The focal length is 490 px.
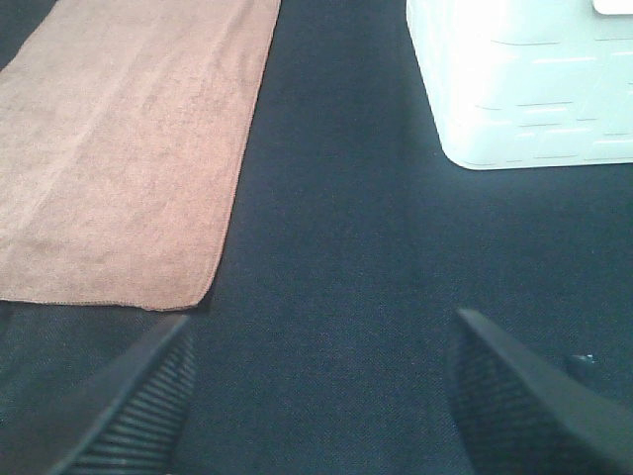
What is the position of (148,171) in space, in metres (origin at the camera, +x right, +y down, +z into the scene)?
(-0.163, -0.048, 0.484)

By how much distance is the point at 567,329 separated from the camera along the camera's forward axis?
0.366 meters

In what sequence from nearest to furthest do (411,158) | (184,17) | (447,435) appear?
1. (447,435)
2. (411,158)
3. (184,17)

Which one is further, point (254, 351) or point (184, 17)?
point (184, 17)

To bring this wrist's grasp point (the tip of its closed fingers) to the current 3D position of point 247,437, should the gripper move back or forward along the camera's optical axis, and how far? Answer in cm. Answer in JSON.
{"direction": "forward", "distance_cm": 20.6}

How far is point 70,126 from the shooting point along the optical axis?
1.738 ft

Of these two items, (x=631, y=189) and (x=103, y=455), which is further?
(x=631, y=189)

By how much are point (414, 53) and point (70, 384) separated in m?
0.491

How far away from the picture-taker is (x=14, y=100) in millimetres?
561

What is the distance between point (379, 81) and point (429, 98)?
0.064m

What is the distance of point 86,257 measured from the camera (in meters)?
0.420

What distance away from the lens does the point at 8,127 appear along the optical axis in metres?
0.532

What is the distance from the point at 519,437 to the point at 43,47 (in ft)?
2.319

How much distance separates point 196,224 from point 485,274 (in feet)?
0.816

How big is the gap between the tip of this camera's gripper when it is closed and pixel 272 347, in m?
0.255

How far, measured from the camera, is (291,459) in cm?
31.8

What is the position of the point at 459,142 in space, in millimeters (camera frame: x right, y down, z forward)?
(129, -70, 450)

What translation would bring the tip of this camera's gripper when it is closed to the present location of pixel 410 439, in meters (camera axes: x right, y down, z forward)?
(0.061, 0.111, 0.202)

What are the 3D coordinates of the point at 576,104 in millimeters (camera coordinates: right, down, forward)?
(211, -95, 407)

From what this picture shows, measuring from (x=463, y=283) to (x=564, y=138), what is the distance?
0.164 m

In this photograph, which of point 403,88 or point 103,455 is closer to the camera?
point 103,455

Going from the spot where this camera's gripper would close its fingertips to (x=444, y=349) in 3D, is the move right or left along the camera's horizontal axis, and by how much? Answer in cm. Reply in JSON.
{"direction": "right", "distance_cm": 9.2}

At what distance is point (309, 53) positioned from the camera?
60.2 cm

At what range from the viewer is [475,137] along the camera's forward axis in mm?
435

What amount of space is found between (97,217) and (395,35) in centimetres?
41.1

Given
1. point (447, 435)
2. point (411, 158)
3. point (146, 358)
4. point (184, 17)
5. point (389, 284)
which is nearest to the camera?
point (146, 358)

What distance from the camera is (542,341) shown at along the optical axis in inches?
14.22
